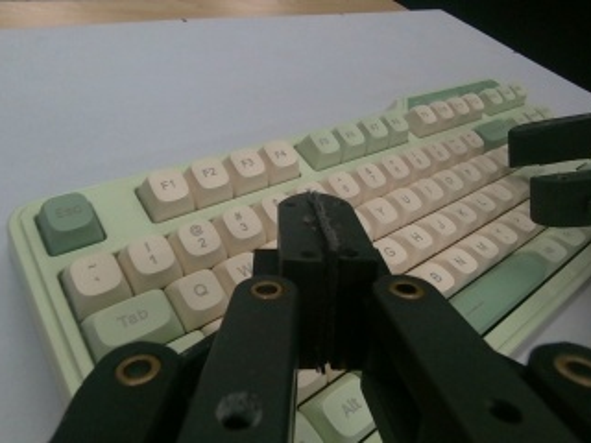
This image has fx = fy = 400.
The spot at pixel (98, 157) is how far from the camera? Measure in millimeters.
Approximately 209 mm.
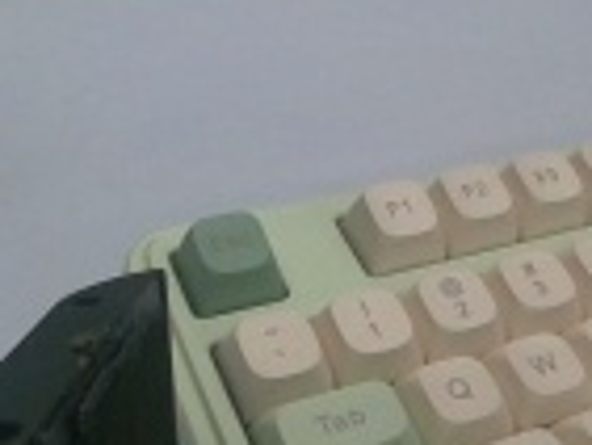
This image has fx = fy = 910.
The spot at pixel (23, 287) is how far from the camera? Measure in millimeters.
Approximately 227 mm.
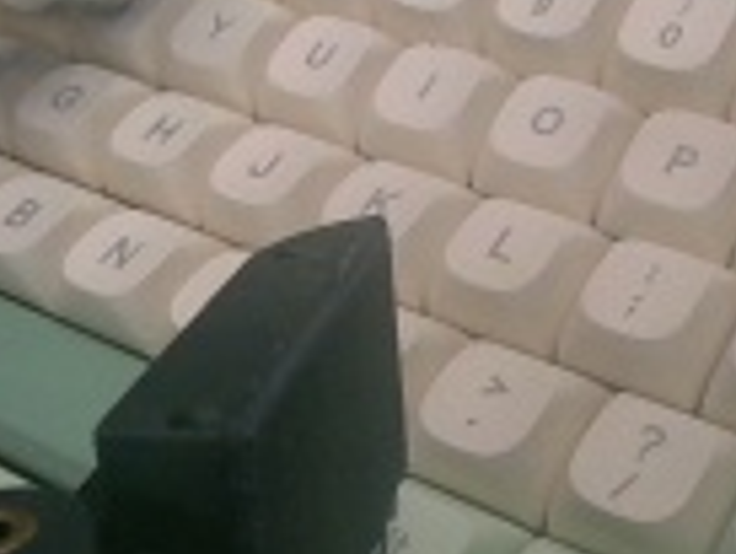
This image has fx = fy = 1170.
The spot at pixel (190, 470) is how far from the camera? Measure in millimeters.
Approximately 72 mm.
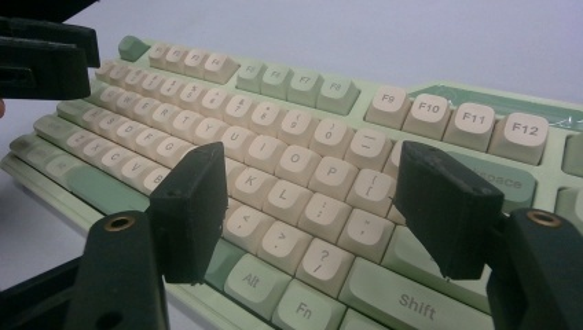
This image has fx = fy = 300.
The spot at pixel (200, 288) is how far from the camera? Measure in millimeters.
Approximately 124 mm.
